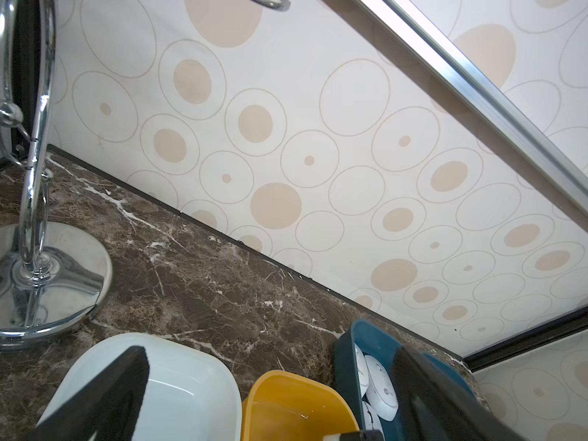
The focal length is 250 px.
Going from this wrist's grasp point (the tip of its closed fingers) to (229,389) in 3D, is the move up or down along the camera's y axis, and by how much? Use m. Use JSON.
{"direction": "down", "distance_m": 0.123}

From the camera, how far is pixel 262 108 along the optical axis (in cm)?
39.6

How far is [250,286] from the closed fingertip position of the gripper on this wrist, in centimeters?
37.1

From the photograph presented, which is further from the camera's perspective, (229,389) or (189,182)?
(189,182)

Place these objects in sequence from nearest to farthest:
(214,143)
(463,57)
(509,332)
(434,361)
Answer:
(463,57)
(214,143)
(434,361)
(509,332)

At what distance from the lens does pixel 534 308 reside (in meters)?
0.683

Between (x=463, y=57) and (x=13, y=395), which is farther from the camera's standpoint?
(x=463, y=57)

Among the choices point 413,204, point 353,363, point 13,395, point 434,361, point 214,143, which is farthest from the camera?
point 434,361

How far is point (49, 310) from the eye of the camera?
0.770 feet

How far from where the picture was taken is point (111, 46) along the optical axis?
33.5 cm

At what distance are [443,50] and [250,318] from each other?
44.3 centimetres

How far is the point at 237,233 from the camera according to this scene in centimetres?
53.2

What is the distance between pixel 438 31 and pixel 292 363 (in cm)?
47.5

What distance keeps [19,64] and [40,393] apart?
40.9cm

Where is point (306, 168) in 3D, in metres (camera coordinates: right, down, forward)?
(0.020, -0.089, 0.458)

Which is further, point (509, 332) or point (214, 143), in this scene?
point (509, 332)

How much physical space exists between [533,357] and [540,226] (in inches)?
15.71

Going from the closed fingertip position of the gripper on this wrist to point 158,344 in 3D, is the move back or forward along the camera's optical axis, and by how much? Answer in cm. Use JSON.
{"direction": "forward", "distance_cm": 14.9}

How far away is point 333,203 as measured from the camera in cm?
50.4

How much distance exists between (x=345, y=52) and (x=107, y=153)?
0.435m

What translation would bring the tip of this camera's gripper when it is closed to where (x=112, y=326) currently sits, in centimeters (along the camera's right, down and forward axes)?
(-21.2, 7.0, 18.3)

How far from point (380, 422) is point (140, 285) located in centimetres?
43.7

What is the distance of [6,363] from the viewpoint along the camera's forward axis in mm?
205

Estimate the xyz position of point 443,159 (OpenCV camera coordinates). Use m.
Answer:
(0.255, -0.098, 0.456)

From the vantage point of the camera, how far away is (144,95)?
373mm

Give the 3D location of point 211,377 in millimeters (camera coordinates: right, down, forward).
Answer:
(-94, 167, 270)

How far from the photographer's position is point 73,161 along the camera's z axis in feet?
1.286
